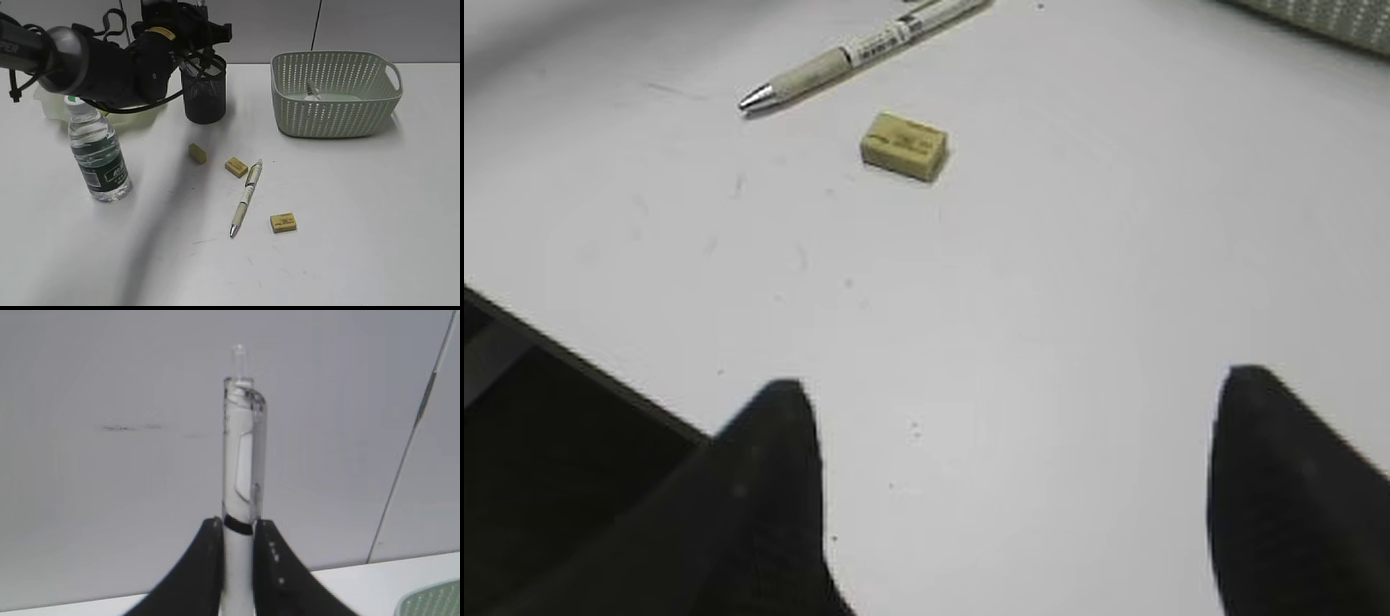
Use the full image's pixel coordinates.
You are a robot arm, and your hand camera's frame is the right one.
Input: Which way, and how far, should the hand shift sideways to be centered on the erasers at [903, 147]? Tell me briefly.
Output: Estimate: 1.7 inches left.
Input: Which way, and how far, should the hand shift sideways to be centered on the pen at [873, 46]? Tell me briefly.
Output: Estimate: 2.4 inches left.
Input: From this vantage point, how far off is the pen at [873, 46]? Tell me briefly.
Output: Close to 18.9 inches.
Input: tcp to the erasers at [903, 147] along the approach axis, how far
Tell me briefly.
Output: About 12.5 inches.
